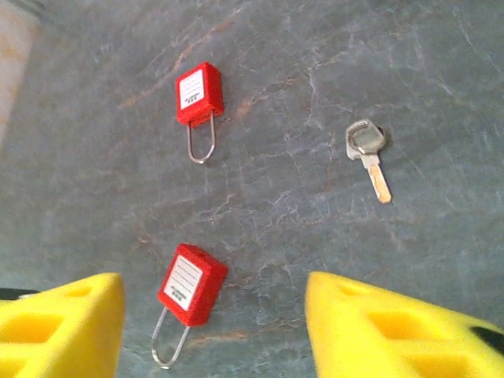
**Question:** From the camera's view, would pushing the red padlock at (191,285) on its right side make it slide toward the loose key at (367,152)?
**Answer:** no

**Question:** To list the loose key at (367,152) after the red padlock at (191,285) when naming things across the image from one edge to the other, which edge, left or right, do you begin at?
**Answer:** left

